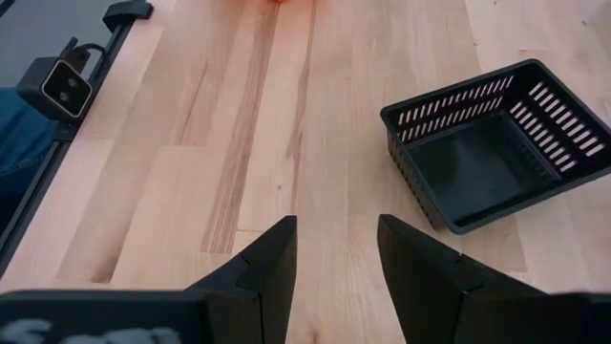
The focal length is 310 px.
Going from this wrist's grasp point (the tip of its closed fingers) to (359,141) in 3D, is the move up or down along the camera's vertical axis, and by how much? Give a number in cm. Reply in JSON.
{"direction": "up", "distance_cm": 4.8}

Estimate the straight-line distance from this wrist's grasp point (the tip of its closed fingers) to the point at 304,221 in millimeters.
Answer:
151

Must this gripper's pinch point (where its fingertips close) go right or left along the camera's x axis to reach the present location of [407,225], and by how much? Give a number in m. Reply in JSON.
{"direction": "right", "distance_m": 0.020}

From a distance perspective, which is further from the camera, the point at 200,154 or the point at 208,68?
the point at 208,68

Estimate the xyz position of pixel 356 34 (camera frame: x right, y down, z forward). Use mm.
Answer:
(58, -162, 360)

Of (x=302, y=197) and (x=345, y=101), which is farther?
(x=345, y=101)

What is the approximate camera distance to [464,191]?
0.264 meters

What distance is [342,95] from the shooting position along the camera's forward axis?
31.9 centimetres

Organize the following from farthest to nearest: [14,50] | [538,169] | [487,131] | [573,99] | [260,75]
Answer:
[14,50]
[260,75]
[487,131]
[538,169]
[573,99]

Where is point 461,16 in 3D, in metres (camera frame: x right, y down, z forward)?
(0.186, -0.188, 0.368)

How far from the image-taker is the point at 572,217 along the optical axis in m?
0.251

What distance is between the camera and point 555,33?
350 millimetres

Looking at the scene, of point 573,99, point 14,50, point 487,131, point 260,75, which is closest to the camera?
point 573,99

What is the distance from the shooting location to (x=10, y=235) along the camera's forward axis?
260 millimetres

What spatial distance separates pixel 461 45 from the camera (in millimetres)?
346

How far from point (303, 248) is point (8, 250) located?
0.804ft

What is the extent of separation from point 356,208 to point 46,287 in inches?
10.03

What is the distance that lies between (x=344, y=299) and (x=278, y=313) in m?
0.170

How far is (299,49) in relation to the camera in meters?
0.352

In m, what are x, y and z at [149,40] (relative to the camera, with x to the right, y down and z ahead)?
(-0.189, -0.160, 0.369)

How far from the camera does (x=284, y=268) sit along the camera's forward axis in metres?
0.078

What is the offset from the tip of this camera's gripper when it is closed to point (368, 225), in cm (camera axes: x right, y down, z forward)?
(4.0, 2.4, 14.5)

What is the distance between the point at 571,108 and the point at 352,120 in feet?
0.577

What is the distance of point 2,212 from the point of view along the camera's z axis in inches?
10.93

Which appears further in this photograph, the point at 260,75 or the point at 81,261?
the point at 260,75

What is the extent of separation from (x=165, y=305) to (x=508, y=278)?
6.4 cm

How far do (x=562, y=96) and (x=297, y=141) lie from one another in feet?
0.731
